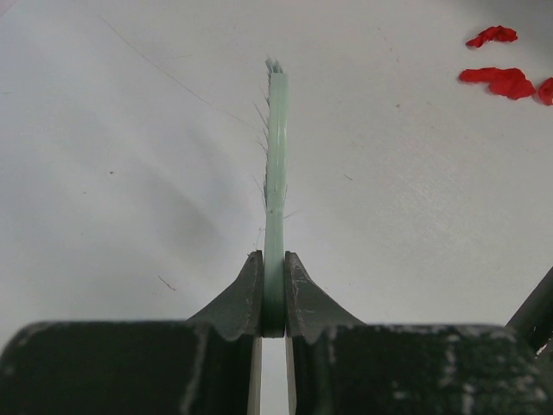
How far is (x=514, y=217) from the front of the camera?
1.246 ft

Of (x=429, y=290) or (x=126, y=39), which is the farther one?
(x=126, y=39)

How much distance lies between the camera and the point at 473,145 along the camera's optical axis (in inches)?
15.29

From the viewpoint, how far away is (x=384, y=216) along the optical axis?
15.07 inches

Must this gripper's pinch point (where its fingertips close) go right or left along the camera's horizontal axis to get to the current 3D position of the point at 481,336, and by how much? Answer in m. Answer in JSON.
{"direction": "right", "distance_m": 0.022}

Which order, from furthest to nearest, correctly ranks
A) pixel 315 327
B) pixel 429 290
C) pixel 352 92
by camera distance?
1. pixel 352 92
2. pixel 429 290
3. pixel 315 327

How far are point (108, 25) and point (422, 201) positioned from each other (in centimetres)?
43.5

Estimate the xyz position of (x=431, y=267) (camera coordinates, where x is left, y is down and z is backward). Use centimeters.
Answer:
(-17.0, 6.4, -37.6)

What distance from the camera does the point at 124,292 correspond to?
1.253ft

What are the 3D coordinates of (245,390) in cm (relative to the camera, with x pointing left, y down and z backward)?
(0.7, 3.9, -7.3)

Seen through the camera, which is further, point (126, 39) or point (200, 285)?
point (126, 39)

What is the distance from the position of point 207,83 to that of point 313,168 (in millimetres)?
163

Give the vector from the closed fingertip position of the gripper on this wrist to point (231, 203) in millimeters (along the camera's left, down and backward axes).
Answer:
(54, -25, -239)

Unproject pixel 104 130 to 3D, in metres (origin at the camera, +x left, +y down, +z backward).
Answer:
(0.209, -0.095, -0.402)

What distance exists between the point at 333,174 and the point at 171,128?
19.9cm

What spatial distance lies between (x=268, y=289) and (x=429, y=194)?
0.313 metres

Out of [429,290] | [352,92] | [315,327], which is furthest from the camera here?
[352,92]

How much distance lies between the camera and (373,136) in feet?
1.286

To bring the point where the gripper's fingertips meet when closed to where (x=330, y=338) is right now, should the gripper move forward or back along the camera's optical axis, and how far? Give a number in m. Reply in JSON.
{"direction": "back", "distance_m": 0.108}

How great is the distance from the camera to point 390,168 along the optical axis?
38.8 cm

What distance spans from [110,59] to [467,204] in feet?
1.504

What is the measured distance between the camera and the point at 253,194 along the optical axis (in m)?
0.389

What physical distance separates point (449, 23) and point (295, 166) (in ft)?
0.838

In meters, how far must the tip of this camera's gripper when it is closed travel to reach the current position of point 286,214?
0.236

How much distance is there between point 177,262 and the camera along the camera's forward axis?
38.4 centimetres

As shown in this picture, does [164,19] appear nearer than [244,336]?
No

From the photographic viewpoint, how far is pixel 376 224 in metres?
0.382
